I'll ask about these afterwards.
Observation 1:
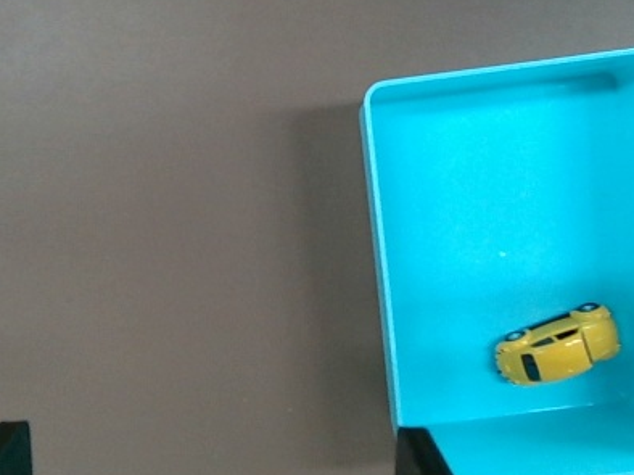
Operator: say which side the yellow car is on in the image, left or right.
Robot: right
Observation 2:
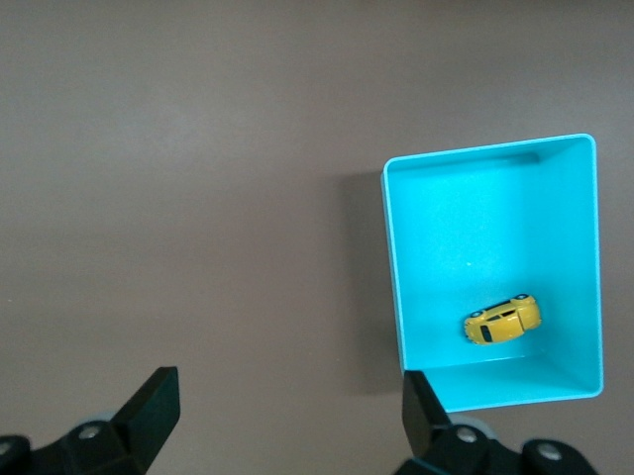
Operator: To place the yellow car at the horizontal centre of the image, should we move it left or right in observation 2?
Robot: left
